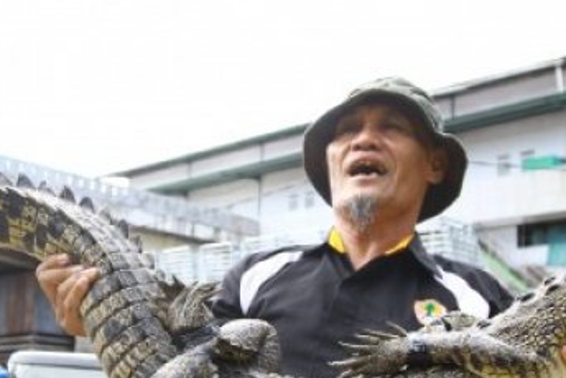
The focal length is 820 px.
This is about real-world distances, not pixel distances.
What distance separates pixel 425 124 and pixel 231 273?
2.18 feet

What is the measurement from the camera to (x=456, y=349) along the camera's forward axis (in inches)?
67.1

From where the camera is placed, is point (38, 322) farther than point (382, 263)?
Yes

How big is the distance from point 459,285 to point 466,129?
25.5 meters

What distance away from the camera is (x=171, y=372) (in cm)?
189

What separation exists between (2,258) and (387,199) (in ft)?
30.6

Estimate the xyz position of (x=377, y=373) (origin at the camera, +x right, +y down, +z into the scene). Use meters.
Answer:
(0.21, 0.41, 1.78)

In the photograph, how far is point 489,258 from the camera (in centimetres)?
1600

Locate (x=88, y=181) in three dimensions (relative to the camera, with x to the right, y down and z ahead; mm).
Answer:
(-3829, -133, 16131)

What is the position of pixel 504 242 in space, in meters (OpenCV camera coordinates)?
(6.50, 1.58, 23.93)

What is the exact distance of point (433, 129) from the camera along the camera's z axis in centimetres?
215

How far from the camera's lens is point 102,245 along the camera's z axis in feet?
7.18

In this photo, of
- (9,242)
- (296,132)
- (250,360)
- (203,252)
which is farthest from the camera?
(296,132)

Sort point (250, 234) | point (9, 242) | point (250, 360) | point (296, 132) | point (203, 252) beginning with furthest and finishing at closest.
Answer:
point (296, 132)
point (250, 234)
point (203, 252)
point (9, 242)
point (250, 360)

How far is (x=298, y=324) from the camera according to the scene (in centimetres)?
202

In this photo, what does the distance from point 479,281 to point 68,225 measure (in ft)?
3.68

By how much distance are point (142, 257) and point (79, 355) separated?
2.54 ft

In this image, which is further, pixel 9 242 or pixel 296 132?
pixel 296 132

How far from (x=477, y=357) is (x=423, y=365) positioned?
13 cm

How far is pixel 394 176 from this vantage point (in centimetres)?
208

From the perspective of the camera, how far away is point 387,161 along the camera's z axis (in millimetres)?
2090

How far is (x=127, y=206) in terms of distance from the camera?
16.7m

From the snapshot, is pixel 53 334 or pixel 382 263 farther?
pixel 53 334
